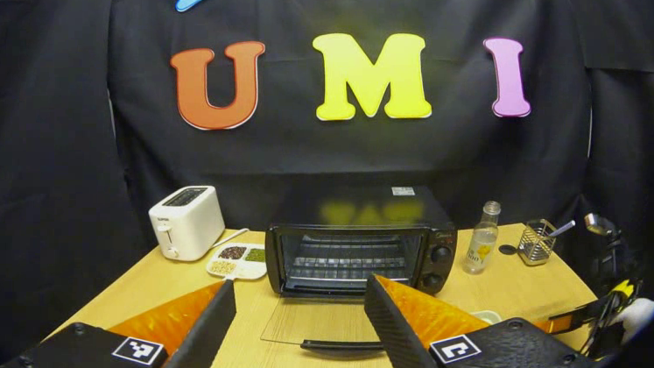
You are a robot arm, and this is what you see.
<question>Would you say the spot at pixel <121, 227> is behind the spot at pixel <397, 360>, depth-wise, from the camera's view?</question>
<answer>yes</answer>
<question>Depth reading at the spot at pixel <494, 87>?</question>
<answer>691 millimeters</answer>
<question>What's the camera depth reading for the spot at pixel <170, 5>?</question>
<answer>619 millimeters</answer>
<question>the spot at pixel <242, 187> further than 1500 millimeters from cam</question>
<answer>no</answer>
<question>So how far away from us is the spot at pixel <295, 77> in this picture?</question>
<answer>726 millimeters</answer>
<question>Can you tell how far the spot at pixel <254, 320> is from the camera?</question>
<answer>443 millimeters</answer>
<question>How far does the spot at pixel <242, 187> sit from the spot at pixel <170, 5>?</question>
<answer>733 millimeters</answer>
